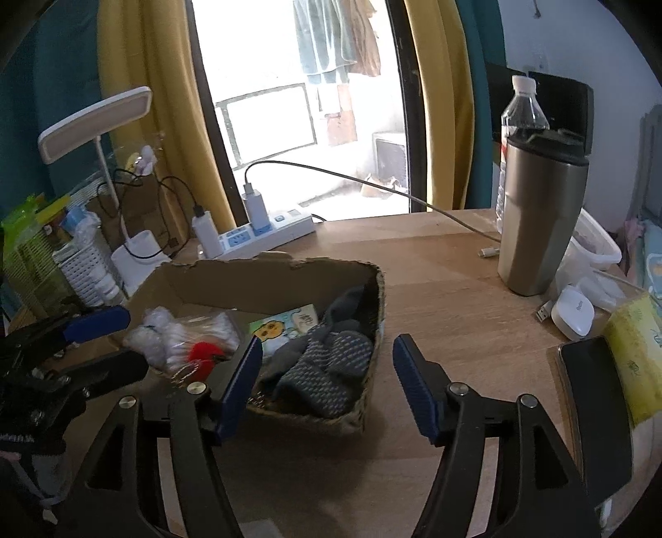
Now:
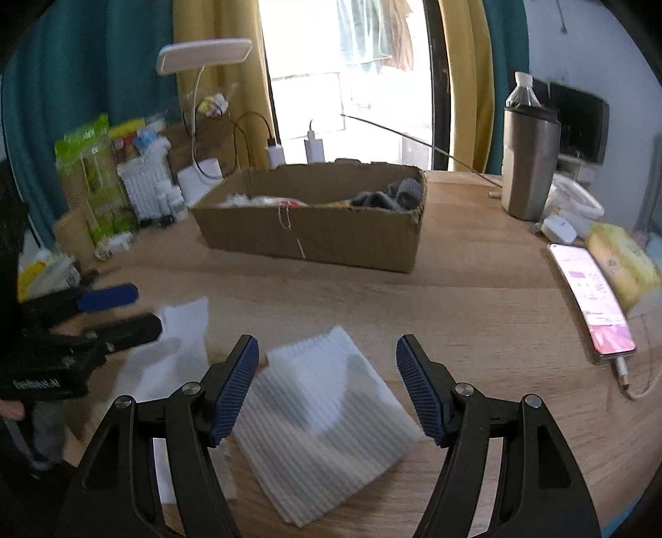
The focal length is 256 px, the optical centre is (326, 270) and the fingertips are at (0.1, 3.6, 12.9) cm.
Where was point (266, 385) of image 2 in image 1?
out of view
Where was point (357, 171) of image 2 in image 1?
[291, 272]
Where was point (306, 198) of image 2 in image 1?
[239, 310]
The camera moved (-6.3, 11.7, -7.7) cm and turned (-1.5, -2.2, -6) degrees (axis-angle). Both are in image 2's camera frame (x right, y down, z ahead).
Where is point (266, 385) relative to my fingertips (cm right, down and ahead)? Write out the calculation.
Same point in image 1: out of view, so can't triangulate
Depth by eye ≈ 15.5 cm
Right of the camera ≈ -4.0 cm
Down from the camera ≈ 7.6 cm
From the fingertips = (right, down, depth) − fingertips = (-4.0, 7.6, 15.5) − (0.1, 3.6, 12.9) = (-4.1, 4.0, 2.6) cm
If I closed now, would that point be between the fingertips? no
